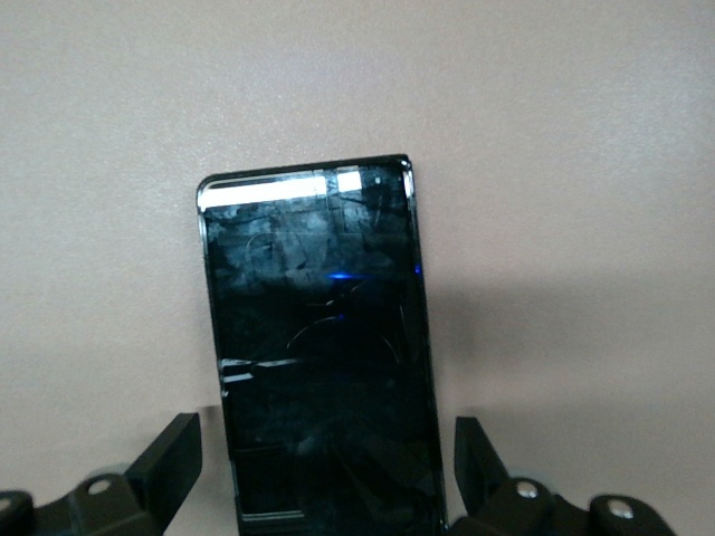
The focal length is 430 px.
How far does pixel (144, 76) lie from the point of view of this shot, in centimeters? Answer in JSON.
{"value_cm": 14.9}
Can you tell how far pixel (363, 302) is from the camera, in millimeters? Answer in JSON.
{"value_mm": 145}
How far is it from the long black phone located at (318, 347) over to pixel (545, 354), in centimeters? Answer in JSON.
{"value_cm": 8.3}
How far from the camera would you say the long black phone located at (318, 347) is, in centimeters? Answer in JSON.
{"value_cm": 14.5}
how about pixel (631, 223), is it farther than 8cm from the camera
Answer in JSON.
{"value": true}
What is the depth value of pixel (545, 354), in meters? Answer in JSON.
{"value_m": 0.158}
